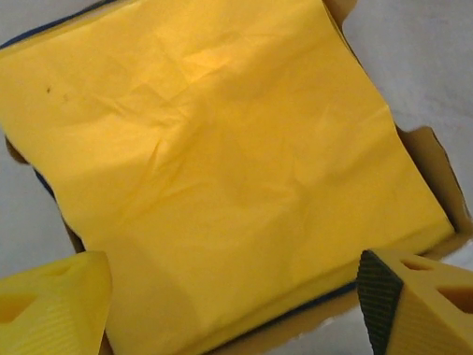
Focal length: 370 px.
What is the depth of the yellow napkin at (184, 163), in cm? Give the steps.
Physical span ≈ 19.7 cm
Edges: (68, 224), (363, 71)
Apparent span = sqrt((363 - 68)^2 + (224 - 71)^2) = 332 px
Distance = focal length * physical span / apparent span = 370 * 19.7 / 332 = 22.0 cm
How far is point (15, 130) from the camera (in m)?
0.20
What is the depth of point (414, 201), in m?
0.21
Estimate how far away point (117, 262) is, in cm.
21.2
